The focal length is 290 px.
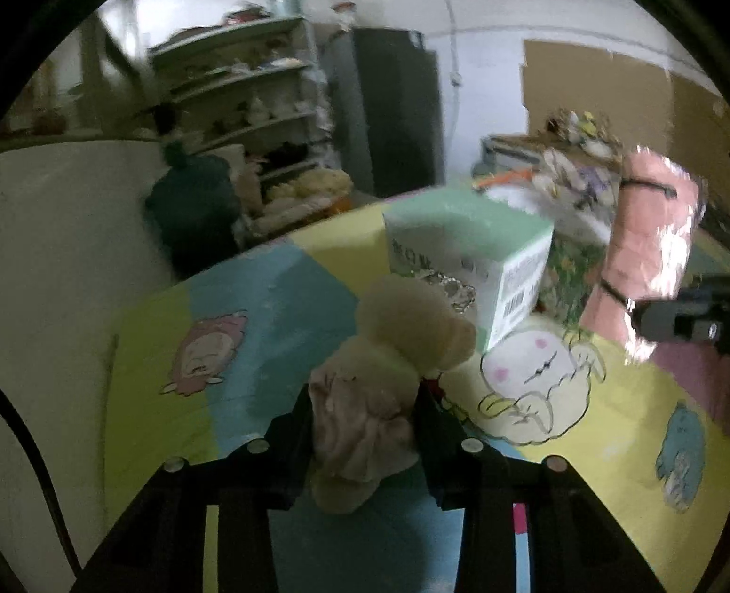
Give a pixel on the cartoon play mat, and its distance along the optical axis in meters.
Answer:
[256,317], 0.213 meters

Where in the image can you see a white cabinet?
(63,269)

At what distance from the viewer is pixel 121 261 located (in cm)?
35.4

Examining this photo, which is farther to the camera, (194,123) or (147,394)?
(194,123)

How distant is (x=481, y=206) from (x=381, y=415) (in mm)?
135

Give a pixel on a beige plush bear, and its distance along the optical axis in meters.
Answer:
(392, 364), 0.102 meters

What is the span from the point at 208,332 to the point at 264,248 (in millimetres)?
126

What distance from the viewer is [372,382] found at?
97 mm

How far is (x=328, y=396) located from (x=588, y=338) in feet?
0.56

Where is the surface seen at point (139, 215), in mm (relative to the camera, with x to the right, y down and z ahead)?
(-549, -211, 528)

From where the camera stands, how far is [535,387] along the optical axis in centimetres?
13.3

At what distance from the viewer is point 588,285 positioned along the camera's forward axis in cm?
12.9

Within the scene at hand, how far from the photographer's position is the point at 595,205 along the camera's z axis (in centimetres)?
23.4

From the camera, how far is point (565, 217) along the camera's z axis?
0.16 m

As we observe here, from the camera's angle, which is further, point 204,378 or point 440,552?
point 204,378

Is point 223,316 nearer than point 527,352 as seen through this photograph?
No

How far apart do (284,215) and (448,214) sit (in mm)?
776

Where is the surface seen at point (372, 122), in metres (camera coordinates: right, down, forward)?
(0.045, -1.124, 1.614)

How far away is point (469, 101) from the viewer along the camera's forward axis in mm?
1593

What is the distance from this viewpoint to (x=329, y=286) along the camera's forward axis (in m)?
0.23
